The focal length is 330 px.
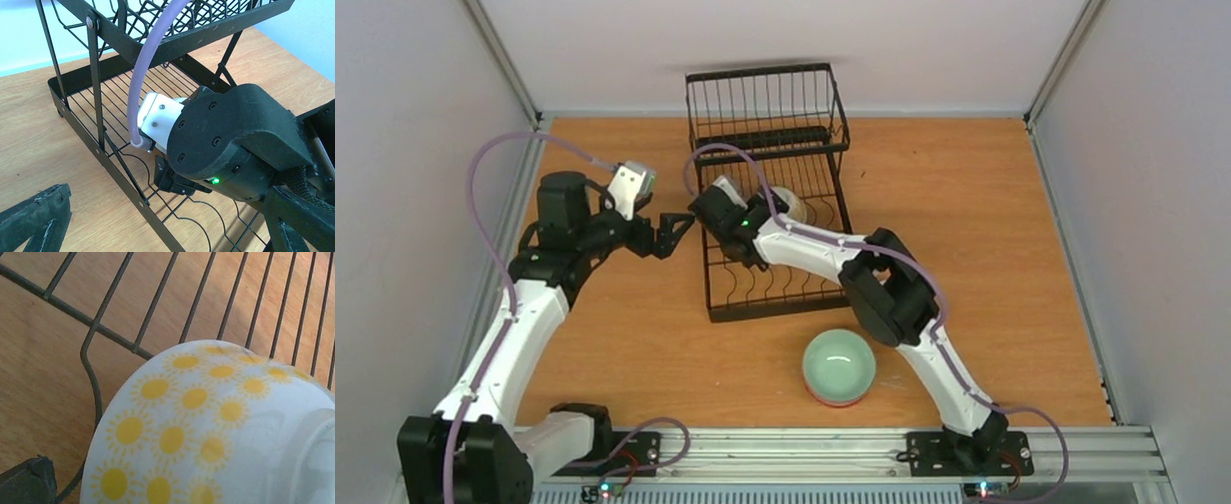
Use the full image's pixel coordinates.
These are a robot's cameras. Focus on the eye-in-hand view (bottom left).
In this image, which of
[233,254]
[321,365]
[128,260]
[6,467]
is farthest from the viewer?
[321,365]

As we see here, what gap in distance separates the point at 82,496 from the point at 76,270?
0.300 ft

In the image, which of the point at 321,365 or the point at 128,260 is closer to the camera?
the point at 128,260

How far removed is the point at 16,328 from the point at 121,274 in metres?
0.05

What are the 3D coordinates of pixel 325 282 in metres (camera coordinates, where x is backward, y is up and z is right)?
(-0.247, 0.077, 0.128)

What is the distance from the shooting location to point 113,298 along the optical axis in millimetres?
149

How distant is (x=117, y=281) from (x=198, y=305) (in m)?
0.05

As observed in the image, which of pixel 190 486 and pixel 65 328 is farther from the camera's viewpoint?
pixel 65 328

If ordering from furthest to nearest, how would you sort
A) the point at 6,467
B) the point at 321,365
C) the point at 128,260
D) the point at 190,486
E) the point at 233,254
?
the point at 321,365 → the point at 233,254 → the point at 128,260 → the point at 6,467 → the point at 190,486

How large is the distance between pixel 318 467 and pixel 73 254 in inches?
4.91

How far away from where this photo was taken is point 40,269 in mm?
134

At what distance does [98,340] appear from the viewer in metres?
0.14

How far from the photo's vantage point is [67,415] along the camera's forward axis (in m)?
0.13

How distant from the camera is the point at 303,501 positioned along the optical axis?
3.27 inches

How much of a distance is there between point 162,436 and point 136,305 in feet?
0.26

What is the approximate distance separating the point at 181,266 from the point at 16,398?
0.340 feet

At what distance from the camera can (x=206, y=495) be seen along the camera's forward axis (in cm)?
8.4

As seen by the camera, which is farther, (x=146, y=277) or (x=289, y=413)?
(x=146, y=277)

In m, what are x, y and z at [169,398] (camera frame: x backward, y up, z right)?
(-0.103, -0.006, 0.001)

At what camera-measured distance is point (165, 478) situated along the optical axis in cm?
9.0

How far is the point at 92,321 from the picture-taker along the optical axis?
14.3cm

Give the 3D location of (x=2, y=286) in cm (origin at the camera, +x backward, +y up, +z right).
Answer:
(-12.6, 3.5, -6.2)

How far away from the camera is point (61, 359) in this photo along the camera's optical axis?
0.13 meters
